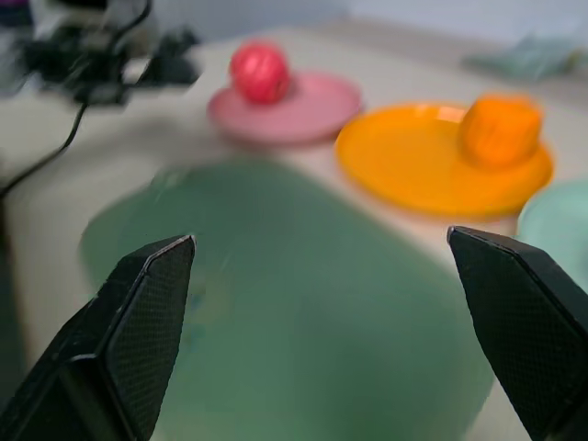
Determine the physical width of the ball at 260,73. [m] I'd put it at 0.076 meters.
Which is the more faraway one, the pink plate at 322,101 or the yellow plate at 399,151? The pink plate.
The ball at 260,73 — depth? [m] The depth is 0.453 meters.
